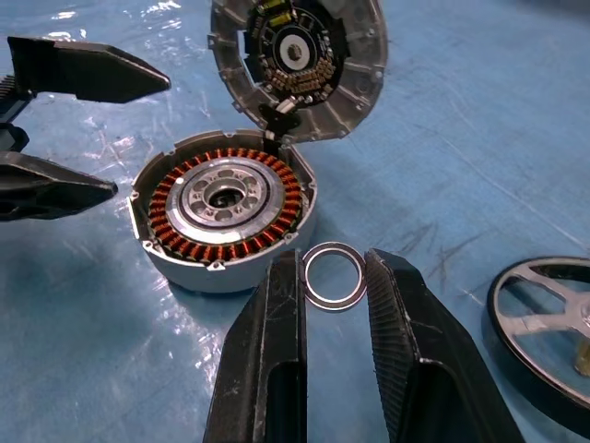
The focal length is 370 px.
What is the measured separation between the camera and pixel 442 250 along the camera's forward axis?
7.62 inches

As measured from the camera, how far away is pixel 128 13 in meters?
0.430

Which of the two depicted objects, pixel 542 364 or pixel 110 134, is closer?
pixel 542 364

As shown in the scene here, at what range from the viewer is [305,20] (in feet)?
0.554

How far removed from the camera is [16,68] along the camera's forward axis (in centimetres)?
17.1

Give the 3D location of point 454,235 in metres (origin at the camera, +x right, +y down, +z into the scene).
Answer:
(0.092, 0.008, 0.200)

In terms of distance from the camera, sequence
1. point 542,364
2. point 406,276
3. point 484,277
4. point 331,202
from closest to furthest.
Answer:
point 406,276 < point 542,364 < point 484,277 < point 331,202

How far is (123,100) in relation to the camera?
191 mm

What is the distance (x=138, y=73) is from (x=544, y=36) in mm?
374

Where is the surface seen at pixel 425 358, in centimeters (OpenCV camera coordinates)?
(2.3, 2.3, 6.2)

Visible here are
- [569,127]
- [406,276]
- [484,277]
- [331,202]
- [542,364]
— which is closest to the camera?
[406,276]

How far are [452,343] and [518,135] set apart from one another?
243 millimetres

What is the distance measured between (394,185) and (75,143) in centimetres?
23.3

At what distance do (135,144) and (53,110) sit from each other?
0.325 feet

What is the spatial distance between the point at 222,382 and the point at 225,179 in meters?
0.146

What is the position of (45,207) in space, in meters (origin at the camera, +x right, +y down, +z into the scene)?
(-0.092, -0.006, 0.135)

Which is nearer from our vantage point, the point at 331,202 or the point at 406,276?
the point at 406,276

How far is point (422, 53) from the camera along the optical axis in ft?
1.086

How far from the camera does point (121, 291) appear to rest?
0.610 ft

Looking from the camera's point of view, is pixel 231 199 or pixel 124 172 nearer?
pixel 231 199

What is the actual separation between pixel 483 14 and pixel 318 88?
1.019ft

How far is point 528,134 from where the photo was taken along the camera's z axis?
0.826 feet

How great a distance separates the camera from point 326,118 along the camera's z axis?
0.628ft
